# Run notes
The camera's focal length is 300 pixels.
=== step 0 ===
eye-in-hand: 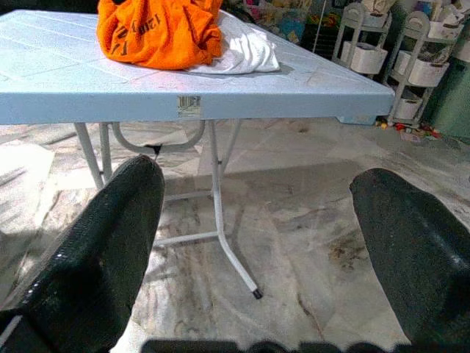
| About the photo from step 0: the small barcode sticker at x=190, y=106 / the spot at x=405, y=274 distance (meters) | 0.38 |
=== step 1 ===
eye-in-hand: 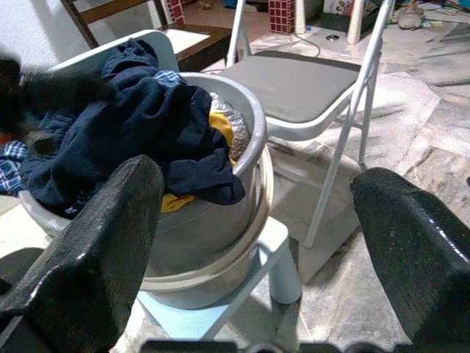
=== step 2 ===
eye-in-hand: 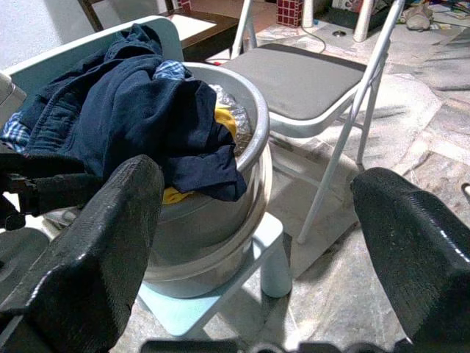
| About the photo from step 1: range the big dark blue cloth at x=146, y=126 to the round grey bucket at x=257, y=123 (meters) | 0.15 |
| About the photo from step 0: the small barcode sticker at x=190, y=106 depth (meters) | 0.42 |
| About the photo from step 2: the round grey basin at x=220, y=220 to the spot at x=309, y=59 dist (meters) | 0.65 |
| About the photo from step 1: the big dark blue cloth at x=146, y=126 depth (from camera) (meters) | 0.27 |
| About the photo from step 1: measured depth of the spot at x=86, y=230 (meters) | 0.06 |
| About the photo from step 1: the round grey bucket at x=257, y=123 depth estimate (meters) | 0.37 |
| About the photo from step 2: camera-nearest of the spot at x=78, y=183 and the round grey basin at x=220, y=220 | spot at x=78, y=183 |
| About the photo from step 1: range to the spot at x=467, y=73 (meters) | 1.35 |
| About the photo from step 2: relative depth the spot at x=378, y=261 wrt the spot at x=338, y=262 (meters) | -0.76 |
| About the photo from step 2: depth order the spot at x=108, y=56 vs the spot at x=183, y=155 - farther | spot at x=108, y=56 |
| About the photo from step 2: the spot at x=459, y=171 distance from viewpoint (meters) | 1.02 |
